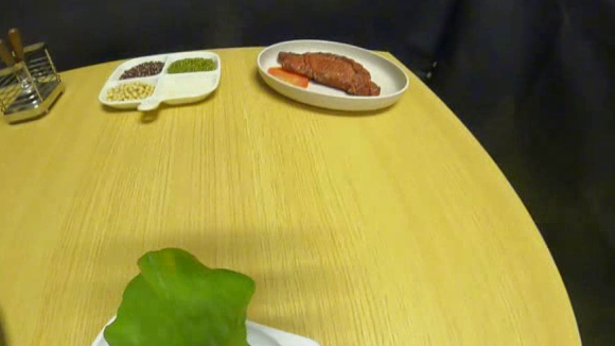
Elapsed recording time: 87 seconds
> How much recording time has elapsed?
The elapsed recording time is 87 seconds.
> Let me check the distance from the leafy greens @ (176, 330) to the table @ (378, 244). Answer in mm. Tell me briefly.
Just about 183 mm.
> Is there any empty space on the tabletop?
Yes, much of the middle of the tabletop is clear.
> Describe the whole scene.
A light wooden table with a curved edge stands against a dark backdrop. At the far side are a divided white dish holding small beans or grains, an oval dish with a piece of meat and an orange slice of something, and a small metal rack. A green leaf is close to the camera, above a white dish that is only partly in view.
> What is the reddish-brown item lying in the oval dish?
A piece of meat, like a steak
